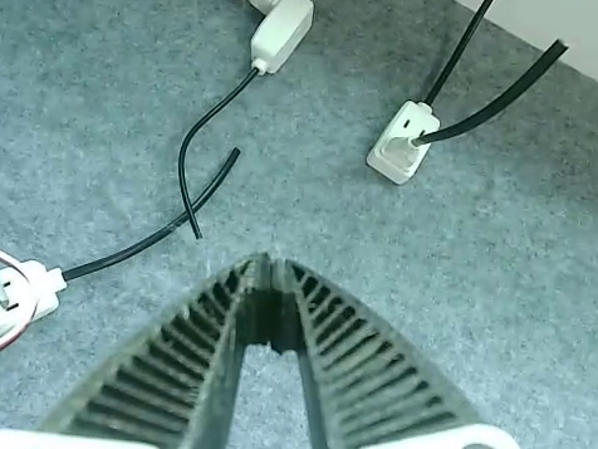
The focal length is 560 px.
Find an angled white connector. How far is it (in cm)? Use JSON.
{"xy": [288, 10], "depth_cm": 35.8}
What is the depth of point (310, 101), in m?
0.375
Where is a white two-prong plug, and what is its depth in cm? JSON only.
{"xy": [393, 157], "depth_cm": 35.2}
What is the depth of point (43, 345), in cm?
29.9
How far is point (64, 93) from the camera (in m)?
0.342
